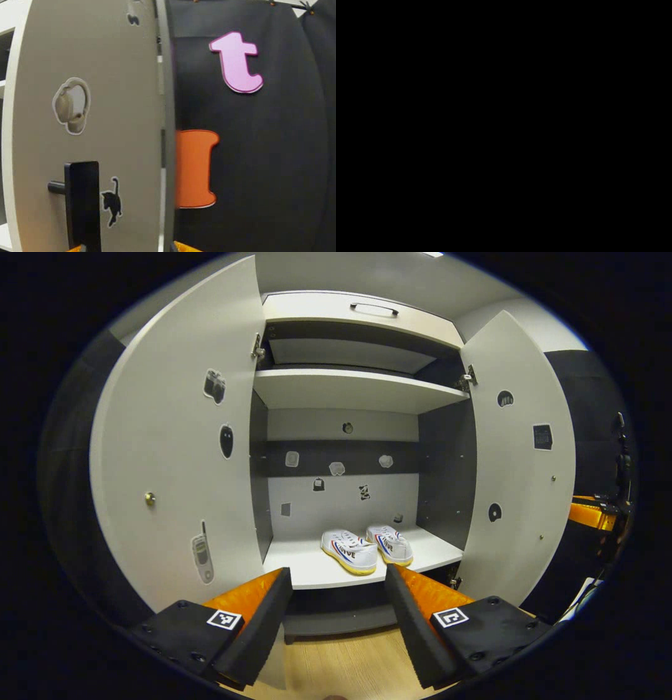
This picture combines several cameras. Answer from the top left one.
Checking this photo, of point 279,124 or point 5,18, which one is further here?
point 279,124

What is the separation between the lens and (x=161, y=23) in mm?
343

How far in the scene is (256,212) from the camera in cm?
63.3

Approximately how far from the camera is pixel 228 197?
0.648m

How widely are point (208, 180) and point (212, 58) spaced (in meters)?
0.443

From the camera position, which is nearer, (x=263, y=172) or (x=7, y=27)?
(x=7, y=27)

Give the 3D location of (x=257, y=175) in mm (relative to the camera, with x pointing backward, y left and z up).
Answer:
(-654, -281, -164)

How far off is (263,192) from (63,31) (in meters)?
0.692

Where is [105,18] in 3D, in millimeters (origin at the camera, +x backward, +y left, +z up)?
(-239, 67, 148)

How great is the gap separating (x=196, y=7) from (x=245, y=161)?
25.86 inches

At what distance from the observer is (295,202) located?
625 mm

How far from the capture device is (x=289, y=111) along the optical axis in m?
0.681

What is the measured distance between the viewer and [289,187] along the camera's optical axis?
0.637 meters

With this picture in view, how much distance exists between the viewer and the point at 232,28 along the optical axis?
75.3 cm

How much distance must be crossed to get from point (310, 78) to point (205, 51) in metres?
0.396

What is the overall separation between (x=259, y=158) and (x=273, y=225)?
9.91 inches

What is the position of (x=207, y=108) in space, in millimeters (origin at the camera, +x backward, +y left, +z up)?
(-703, -123, 63)

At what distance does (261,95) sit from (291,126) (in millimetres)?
150

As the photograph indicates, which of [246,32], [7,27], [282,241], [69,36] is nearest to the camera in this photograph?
[69,36]

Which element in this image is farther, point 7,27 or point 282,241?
point 282,241

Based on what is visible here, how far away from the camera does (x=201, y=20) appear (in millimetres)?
768

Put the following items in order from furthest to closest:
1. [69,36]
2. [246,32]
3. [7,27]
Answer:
[246,32]
[7,27]
[69,36]

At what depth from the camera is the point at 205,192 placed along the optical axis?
0.625m
